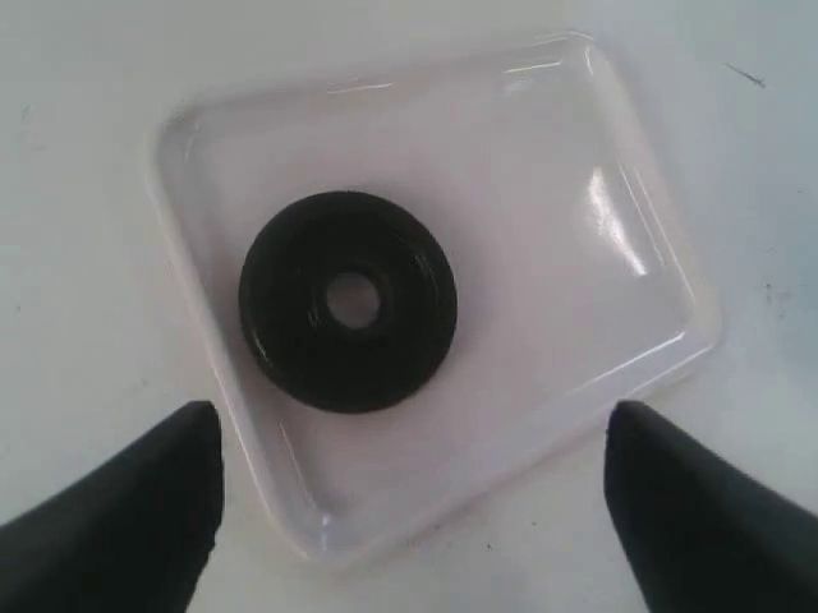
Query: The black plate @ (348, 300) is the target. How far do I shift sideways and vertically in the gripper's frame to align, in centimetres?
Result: left by 2.8 cm / down by 3.8 cm
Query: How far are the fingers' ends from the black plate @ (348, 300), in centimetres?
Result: 17.1 cm
